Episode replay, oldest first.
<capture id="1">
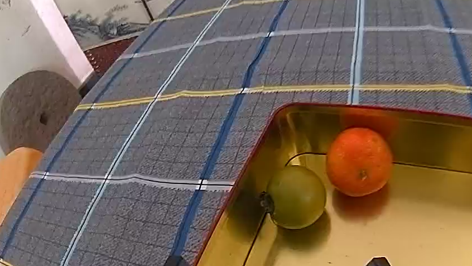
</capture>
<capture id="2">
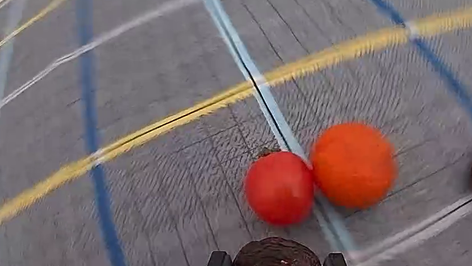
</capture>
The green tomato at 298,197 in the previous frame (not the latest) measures 35 mm across.
